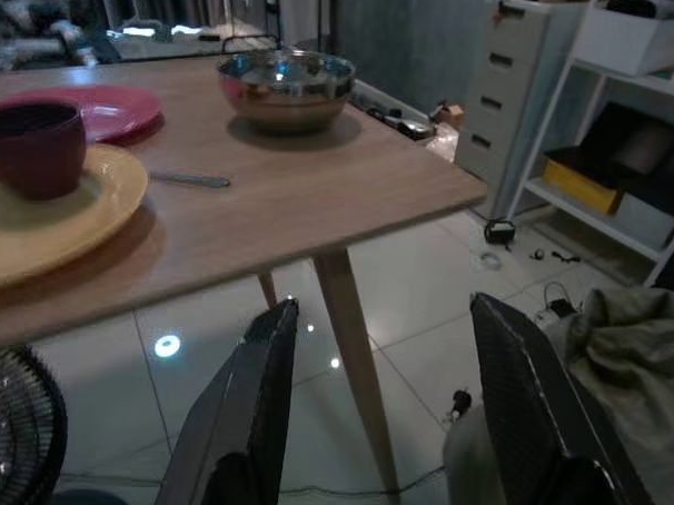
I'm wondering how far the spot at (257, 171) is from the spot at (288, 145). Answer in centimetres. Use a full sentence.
Taking depth into account, the spot at (288, 145) and the spot at (257, 171) are 7.5 cm apart.

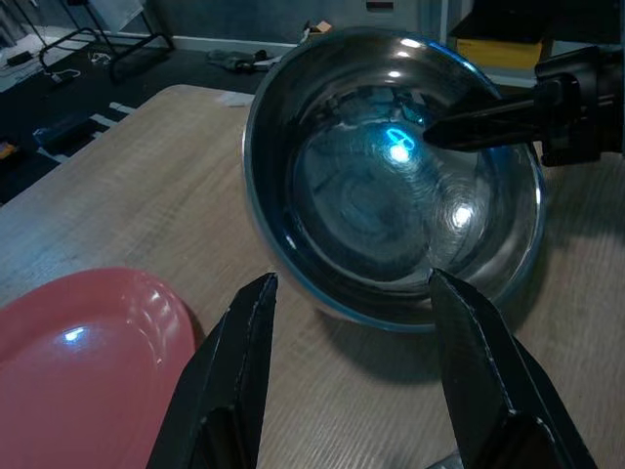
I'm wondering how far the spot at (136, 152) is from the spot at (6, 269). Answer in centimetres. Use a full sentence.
Taking depth into account, the spot at (6, 269) and the spot at (136, 152) are 16.7 cm apart.

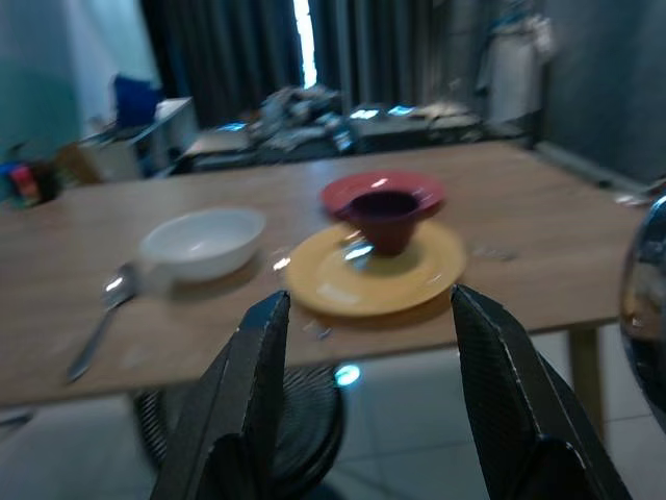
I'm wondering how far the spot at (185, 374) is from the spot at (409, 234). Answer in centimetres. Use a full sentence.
Taking depth into account, the spot at (409, 234) and the spot at (185, 374) are 26.6 cm apart.

